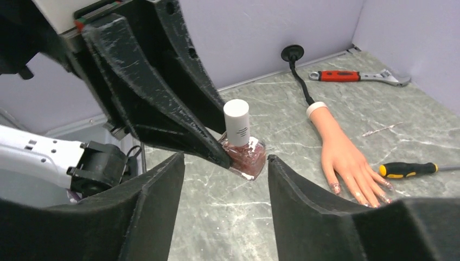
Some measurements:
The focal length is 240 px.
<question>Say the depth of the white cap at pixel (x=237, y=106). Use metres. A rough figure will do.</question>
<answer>Maybe 0.15 m.</answer>
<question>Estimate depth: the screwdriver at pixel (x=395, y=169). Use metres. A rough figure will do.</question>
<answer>Depth: 0.43 m.</answer>
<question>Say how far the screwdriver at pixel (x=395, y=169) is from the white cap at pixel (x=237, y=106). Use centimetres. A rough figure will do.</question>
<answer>Estimated: 42 cm.</answer>
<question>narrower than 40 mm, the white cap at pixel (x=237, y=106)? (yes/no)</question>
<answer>Yes</answer>
